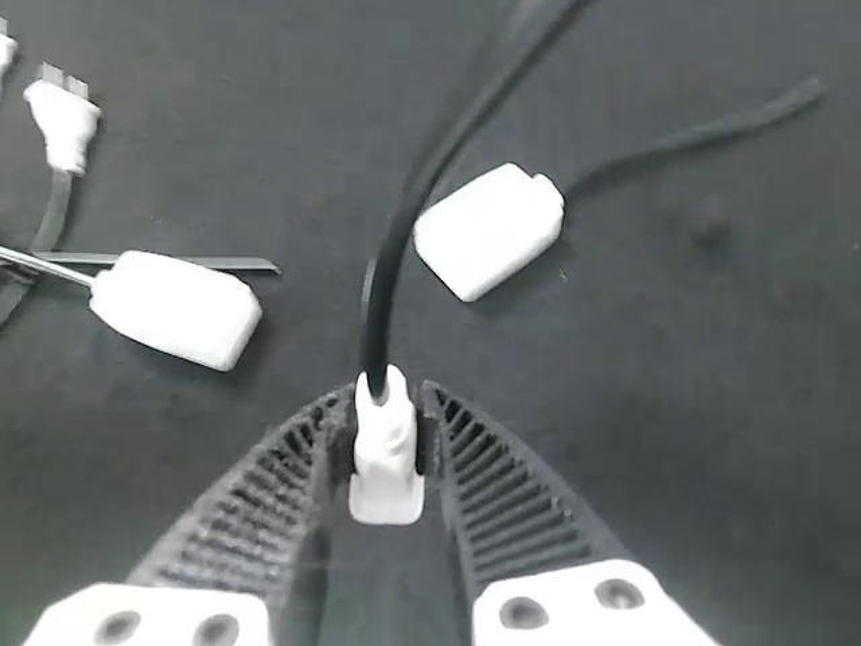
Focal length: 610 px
Camera-to-rounded white socket block @ <489, 232> range? Spell it out.

two hundred twenty-one millimetres

Could a parallel gripper set to 60 millimetres close around the rounded white socket block @ <489, 232>? Return a boolean.

true

Measure the rounded white socket block @ <489, 232> for me, longest side. Spell it out.

fifty-six millimetres

Kindly provide the distance between the rounded white socket block @ <489, 232> and the white plug @ <386, 470>. Spell it out.

one hundred twenty-one millimetres

